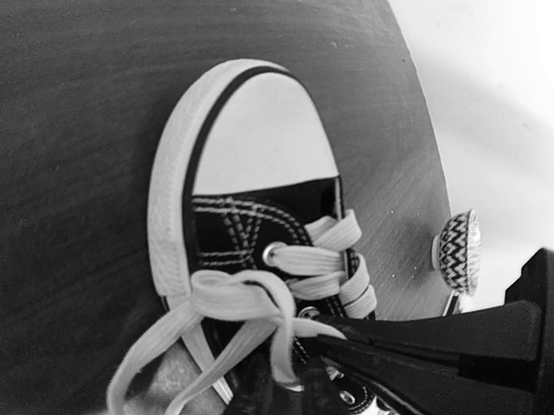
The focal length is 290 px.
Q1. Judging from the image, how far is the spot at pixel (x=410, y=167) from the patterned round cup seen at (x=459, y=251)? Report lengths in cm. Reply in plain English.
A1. Around 11.3 centimetres, point to point.

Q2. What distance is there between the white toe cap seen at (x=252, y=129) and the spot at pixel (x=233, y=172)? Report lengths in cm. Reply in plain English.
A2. About 1.7 centimetres.

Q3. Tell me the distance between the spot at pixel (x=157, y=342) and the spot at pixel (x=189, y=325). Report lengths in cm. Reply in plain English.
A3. Best guess: 1.3 centimetres.

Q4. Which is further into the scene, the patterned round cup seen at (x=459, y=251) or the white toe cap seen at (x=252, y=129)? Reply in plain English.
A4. The patterned round cup is more distant.

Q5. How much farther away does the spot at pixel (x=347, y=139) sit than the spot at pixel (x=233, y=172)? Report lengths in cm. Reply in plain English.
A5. 11.9 centimetres farther.

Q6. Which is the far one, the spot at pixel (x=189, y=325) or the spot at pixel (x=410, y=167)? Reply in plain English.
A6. The spot at pixel (x=410, y=167), it's more distant.

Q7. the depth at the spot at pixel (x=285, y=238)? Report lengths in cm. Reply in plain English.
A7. It's about 10.4 centimetres away.

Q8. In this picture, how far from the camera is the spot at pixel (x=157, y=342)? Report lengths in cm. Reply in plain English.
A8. Roughly 8.7 centimetres from the viewpoint.

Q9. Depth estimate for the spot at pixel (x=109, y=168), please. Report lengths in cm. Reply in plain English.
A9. Around 9.6 centimetres.

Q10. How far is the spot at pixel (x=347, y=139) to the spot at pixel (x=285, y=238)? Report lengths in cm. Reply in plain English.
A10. They're about 13.7 centimetres apart.

